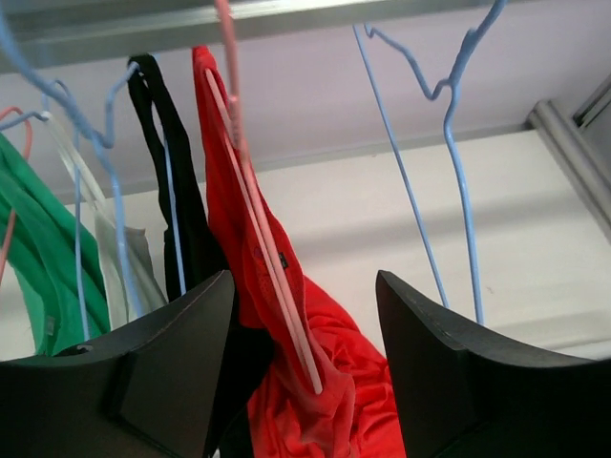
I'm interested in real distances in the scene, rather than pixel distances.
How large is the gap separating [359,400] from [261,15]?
17.79 inches

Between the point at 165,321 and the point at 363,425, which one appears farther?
the point at 363,425

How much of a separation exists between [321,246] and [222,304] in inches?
19.36

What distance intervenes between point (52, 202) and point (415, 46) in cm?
50.9

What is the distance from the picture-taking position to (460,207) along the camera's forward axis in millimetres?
653

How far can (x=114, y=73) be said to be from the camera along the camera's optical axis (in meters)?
0.490

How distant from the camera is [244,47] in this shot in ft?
1.621

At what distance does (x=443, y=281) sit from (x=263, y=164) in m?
0.378

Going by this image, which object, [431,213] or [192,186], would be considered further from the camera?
[431,213]

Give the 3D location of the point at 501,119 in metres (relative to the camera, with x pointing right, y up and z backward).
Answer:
(0.386, 0.229, -0.738)

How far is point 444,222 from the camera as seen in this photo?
25.13 inches

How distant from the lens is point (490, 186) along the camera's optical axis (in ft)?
2.204

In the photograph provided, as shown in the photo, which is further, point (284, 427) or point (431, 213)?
point (431, 213)

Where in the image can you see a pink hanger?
(258, 219)

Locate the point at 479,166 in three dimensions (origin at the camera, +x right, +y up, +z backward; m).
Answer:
(0.320, 0.127, -0.691)

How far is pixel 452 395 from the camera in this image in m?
0.071

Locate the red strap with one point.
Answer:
(277, 305)

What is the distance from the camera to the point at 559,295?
0.582m

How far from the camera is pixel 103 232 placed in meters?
0.362
